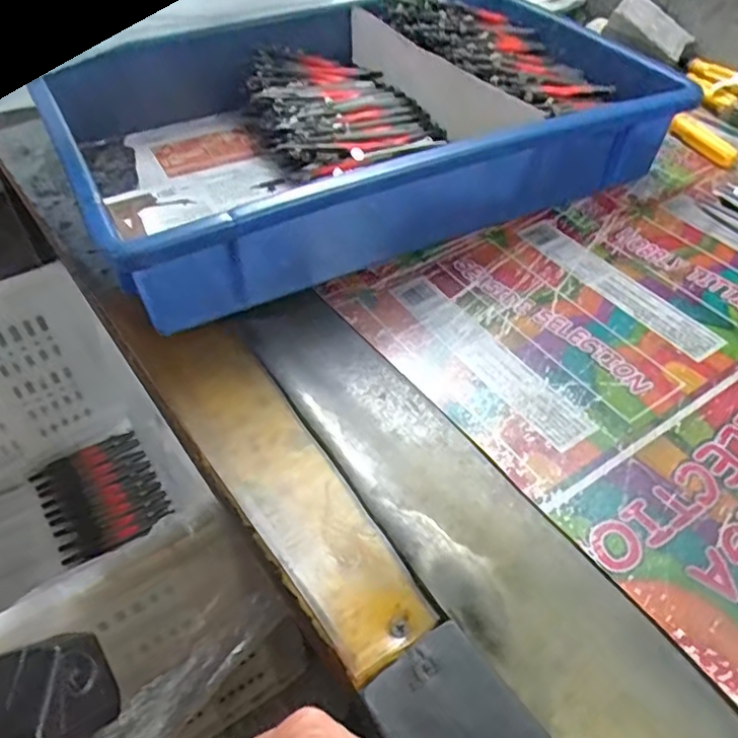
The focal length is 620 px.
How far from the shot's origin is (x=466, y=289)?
1.332 ft

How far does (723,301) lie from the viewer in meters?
0.400

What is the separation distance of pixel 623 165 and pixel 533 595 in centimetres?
34.8

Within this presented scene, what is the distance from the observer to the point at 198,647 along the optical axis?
47.9 centimetres

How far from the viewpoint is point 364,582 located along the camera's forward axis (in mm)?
270

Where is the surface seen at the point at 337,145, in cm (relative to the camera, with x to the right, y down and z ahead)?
(-2.3, -16.4, 45.6)

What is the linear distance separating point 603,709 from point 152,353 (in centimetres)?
28.1

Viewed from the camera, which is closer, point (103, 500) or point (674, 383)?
point (674, 383)

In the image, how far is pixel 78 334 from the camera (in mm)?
649

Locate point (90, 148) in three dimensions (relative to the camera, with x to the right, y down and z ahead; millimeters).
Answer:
(-215, -171, 479)

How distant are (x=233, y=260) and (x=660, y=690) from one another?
28.8 cm

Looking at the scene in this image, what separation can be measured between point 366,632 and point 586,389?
18.3cm

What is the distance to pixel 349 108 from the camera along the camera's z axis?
1.576ft

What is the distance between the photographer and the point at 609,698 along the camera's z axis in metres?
0.245

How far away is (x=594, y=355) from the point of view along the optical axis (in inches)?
14.47

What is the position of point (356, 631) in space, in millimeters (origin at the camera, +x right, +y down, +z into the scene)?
(-5, 109, 258)

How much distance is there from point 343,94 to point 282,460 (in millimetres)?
329

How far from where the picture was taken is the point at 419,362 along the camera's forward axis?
14.30 inches

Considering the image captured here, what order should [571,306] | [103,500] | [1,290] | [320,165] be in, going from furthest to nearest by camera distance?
[103,500] → [1,290] → [320,165] → [571,306]

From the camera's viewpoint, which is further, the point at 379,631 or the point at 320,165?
the point at 320,165

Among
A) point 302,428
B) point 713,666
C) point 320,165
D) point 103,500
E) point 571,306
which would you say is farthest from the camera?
point 103,500

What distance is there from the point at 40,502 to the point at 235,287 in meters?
0.502

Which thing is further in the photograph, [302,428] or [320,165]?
[320,165]
